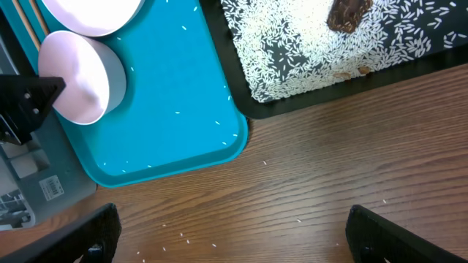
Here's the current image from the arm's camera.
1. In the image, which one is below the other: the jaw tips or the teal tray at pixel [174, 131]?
The jaw tips.
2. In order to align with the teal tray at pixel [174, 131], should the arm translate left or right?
Left.
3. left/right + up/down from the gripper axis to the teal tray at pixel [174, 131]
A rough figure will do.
0.08 m left, 0.07 m down.
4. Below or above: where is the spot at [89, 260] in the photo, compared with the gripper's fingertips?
Below.
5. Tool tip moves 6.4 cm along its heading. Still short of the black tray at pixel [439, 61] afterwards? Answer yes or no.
Yes.
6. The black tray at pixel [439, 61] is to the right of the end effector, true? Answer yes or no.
Yes.
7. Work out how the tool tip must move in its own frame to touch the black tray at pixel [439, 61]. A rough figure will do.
0.19 m right, 0.04 m up, 0.15 m forward.
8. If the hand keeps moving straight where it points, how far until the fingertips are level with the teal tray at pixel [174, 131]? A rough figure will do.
0.23 m forward.
